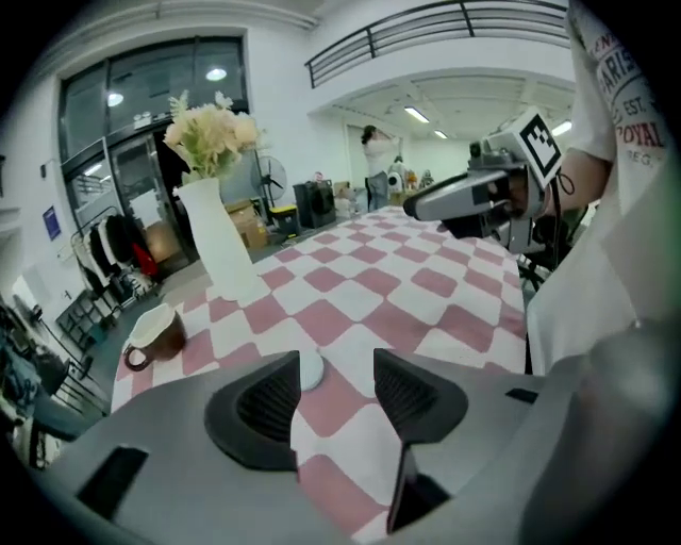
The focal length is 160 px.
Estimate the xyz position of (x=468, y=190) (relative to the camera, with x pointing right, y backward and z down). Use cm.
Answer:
(12.3, -11.7, -7.8)

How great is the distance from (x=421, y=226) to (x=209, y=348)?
666 mm

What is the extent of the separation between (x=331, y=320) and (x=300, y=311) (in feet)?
0.19

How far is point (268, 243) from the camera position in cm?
251.6

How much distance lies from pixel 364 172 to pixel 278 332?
506.7 cm

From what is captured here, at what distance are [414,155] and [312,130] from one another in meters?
3.98

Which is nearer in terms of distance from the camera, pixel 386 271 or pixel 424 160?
pixel 386 271

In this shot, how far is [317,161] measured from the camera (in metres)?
3.10

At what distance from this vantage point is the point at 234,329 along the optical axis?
9.45 inches

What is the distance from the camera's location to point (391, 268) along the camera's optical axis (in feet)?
1.11

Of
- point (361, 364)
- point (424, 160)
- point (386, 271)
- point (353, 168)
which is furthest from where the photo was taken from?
point (424, 160)

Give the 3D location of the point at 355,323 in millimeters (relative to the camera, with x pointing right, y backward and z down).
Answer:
(27, -234, 76)

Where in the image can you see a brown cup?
[160, 339]

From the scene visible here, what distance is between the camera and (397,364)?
0.07 metres

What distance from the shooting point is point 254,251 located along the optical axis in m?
2.35

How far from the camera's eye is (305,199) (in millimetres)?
2712

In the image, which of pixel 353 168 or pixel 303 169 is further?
pixel 353 168

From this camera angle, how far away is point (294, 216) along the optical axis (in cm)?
248.0
